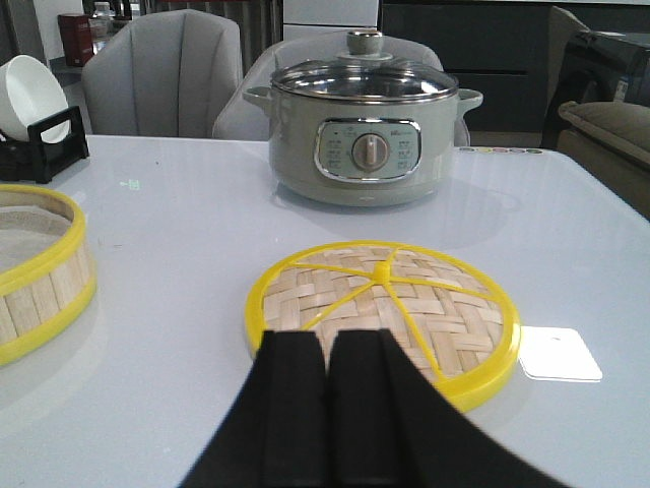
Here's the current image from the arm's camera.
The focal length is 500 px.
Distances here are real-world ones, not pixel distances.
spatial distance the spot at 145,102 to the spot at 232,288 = 123.2 centimeters
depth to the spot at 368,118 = 55.8 centimeters
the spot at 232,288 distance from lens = 46.9 centimeters
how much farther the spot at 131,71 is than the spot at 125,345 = 111.5 centimeters
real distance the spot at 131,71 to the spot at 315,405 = 161.4 centimeters
